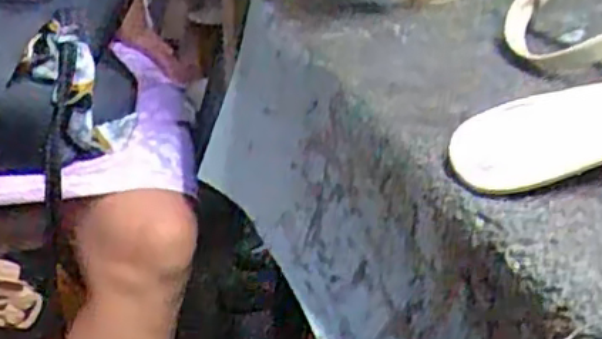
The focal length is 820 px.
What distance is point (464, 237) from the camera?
1.366 ft

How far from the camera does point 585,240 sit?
38.6 centimetres

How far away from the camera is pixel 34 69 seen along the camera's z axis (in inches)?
32.68

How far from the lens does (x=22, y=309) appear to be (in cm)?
79.6

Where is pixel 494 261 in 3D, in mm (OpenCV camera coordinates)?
(89, 42, 390)

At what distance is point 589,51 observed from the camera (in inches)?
20.13

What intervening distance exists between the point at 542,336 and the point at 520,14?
0.873 feet

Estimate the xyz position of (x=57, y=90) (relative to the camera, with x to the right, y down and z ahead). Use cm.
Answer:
(-25.9, -8.4, 84.7)

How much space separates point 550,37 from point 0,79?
0.545 metres

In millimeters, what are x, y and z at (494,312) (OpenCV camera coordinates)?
(90, 67, 396)

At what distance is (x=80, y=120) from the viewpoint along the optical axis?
875 millimetres

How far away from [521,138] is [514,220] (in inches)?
1.82

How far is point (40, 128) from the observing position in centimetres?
87.4

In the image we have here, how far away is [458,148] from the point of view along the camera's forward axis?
17.07 inches

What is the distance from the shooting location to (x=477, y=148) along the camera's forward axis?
0.429 metres

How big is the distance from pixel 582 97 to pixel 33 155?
0.633 m
